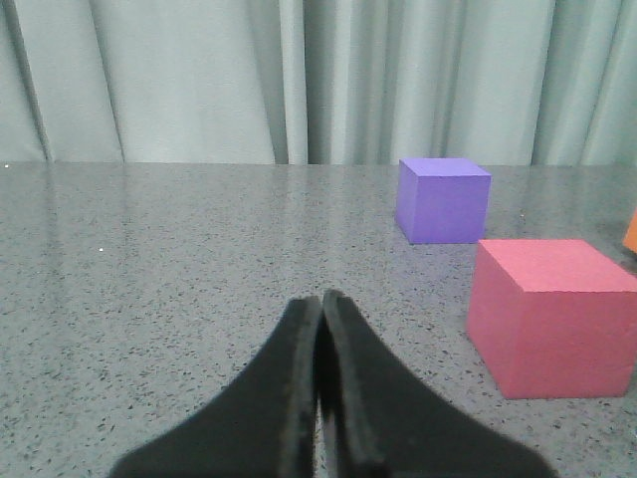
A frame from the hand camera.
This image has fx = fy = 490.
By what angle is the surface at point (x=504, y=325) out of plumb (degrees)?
0
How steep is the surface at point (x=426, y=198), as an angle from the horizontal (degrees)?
89
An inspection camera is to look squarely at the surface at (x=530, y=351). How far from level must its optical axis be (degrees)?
1
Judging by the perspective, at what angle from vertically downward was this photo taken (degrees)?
67
